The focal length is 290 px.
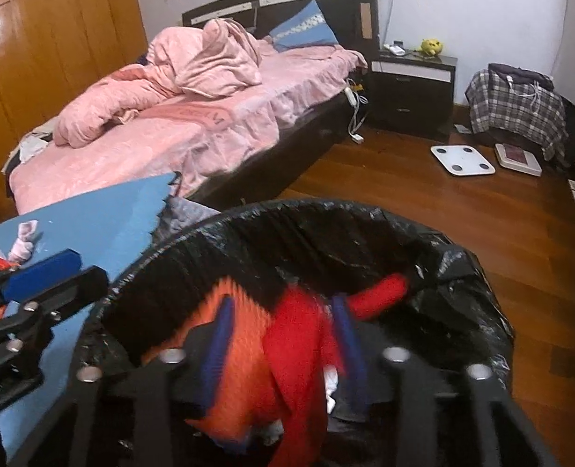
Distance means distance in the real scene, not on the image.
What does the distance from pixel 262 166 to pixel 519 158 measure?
4.543 feet

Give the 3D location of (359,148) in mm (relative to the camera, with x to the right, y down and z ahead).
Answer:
(388, -453, 1463)

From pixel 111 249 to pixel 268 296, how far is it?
0.695ft

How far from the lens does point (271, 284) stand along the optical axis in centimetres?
32.9

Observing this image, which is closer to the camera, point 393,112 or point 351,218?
point 351,218

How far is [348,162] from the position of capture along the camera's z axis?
1372mm

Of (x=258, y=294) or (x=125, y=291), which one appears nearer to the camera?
(x=125, y=291)

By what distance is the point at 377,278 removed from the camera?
0.935ft

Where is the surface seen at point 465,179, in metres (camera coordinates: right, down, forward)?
(0.834, -0.246, 1.150)

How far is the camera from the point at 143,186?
17.05 inches

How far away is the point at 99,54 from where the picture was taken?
226.8cm

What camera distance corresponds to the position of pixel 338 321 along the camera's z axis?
0.10 meters

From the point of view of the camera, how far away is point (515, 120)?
44.75 inches

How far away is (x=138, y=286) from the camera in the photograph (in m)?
0.26

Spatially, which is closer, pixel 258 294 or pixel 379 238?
pixel 379 238

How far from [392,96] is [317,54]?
49.7 cm

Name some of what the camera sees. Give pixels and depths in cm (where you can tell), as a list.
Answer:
- black bag (461, 268): 19.2 cm
- red cloth (297, 371)
- orange bubble wrap sheet (236, 381)

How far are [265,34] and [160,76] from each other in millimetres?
1235
